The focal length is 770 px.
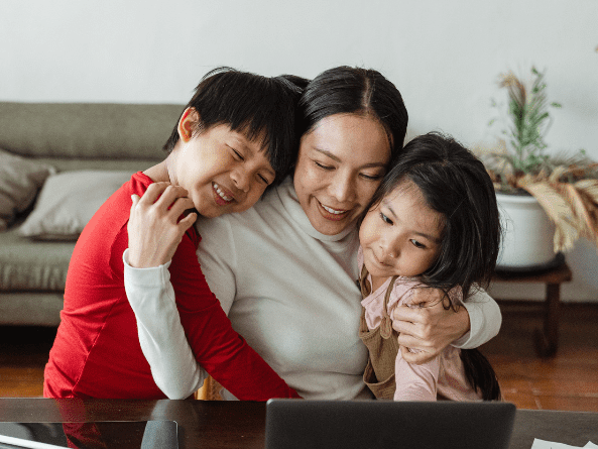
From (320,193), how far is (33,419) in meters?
0.60

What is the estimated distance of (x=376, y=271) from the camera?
1.38m

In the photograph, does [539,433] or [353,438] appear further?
[539,433]

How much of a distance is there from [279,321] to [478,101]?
2.23 m

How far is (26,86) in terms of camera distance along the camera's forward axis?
3427 millimetres

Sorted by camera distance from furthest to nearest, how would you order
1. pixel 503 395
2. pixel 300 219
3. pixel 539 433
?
1. pixel 503 395
2. pixel 300 219
3. pixel 539 433

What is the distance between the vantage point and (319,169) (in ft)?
4.42

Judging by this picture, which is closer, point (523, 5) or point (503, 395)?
point (503, 395)

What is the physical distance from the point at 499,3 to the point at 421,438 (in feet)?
9.13

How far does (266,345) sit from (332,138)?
0.40 m

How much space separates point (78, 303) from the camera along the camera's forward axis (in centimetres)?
130

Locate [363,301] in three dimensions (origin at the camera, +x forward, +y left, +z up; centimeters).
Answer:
(142, -12, -14)

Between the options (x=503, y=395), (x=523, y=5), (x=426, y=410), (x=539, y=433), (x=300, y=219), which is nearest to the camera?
(x=426, y=410)

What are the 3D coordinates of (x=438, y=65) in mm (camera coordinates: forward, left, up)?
(3335, -602, 689)

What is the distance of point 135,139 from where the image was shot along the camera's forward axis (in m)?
3.20

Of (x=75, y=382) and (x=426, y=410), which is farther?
(x=75, y=382)

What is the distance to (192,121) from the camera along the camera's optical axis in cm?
134

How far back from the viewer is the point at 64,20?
3.35 meters

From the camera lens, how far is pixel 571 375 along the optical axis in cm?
283

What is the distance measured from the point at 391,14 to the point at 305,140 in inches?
82.8

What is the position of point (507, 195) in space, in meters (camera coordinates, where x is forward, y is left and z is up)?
(2.86, -0.78, 0.11)

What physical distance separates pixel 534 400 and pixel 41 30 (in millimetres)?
2510

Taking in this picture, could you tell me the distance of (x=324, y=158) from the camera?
1334 mm
